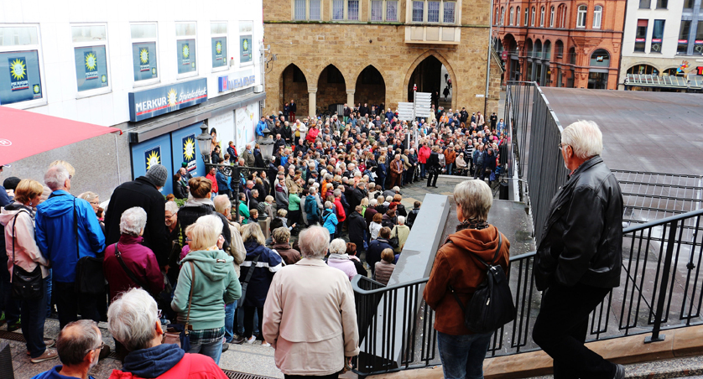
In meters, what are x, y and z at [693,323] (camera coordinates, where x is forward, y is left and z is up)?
(4.29, -2.44, -0.96)

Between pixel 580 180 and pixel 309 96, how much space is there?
1376 inches

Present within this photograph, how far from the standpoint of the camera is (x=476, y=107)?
118 feet

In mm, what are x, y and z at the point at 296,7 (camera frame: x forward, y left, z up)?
(35841, 3276, 10875)

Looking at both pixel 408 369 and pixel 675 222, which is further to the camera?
pixel 408 369

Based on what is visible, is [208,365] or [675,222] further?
[675,222]

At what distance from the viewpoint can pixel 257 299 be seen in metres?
6.23

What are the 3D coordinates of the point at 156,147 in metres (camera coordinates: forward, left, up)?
(15.82, 5.13, 1.11)

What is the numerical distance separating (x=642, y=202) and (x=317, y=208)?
752cm

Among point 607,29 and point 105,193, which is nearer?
point 105,193

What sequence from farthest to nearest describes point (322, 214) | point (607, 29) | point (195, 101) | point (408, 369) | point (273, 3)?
point (607, 29) → point (273, 3) → point (195, 101) → point (322, 214) → point (408, 369)

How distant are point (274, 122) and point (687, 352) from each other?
2263 cm

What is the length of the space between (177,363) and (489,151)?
18.9m

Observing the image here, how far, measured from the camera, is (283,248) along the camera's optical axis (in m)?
6.80

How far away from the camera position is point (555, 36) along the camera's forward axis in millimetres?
56401

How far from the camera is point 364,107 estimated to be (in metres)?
34.2

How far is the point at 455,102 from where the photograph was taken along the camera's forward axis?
36.4m

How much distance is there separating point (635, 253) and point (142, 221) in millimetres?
5059

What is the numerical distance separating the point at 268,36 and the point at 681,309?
3464 cm

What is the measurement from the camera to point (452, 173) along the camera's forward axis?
23.3 meters

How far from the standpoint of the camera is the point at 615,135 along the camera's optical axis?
1193cm

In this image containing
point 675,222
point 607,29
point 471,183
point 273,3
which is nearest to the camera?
point 471,183

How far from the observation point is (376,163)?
19748 mm
